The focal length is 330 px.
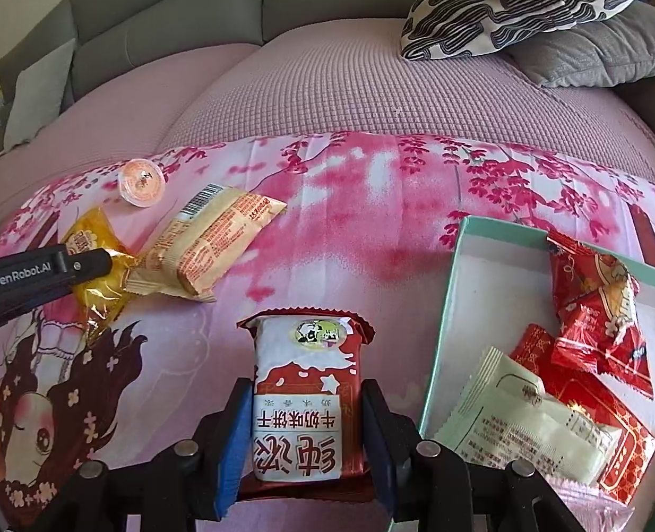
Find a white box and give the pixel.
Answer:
(451, 286)

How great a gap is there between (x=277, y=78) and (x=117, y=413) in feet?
1.351

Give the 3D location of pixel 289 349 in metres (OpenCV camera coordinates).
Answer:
(-0.014, 0.030, 0.116)

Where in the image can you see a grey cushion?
(615, 53)

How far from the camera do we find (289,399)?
0.105m

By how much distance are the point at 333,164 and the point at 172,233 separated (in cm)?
13.1

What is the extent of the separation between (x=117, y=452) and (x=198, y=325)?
0.094 meters

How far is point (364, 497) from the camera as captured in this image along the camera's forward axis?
91 mm

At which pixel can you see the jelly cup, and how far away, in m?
(143, 181), 0.255 m

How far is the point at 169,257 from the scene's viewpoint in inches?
6.61

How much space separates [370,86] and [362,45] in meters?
0.153

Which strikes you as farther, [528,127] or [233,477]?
[528,127]

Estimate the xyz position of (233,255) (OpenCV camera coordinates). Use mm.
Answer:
(-58, -7, 195)

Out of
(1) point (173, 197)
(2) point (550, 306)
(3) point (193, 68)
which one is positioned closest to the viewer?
(2) point (550, 306)

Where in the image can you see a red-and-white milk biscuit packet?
(304, 404)

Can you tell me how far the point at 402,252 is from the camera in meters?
0.191

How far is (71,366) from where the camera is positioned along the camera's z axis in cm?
17.4

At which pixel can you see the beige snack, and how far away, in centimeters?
(212, 244), 17.5 centimeters

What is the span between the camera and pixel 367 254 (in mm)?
194

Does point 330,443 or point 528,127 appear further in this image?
point 528,127

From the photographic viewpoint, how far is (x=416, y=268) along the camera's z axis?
7.25 inches

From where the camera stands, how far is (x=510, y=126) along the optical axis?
0.884ft
